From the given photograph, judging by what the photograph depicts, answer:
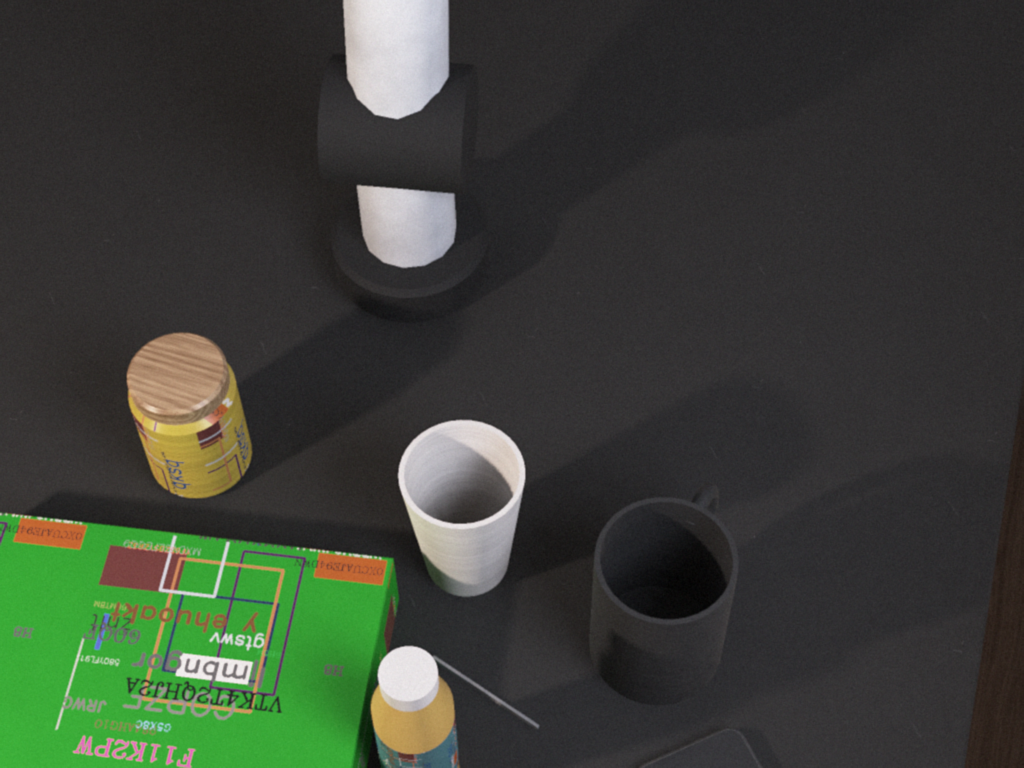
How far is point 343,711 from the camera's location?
0.971m

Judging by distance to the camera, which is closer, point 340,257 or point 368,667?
point 368,667

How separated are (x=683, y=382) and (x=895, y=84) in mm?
308

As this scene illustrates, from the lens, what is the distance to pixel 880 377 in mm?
1152

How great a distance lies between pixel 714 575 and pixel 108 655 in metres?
0.342

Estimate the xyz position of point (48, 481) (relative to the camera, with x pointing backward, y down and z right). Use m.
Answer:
(-1.114, 0.061, -0.289)

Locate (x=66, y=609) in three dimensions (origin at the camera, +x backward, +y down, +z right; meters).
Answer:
(-1.007, 0.127, -0.251)

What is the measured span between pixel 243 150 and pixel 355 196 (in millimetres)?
117

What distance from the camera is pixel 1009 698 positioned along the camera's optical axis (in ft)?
6.260

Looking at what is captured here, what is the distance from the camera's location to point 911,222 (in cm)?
122.3

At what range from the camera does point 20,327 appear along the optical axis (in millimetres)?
1181

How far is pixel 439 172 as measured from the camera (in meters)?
1.065

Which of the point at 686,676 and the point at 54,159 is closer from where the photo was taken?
the point at 686,676

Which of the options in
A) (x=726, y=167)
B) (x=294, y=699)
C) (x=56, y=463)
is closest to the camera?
(x=294, y=699)

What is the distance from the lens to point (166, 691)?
0.978 m

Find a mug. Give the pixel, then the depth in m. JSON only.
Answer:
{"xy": [662, 581], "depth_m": 1.059}

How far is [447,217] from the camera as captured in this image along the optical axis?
1144 mm

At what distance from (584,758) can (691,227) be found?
1.286 feet
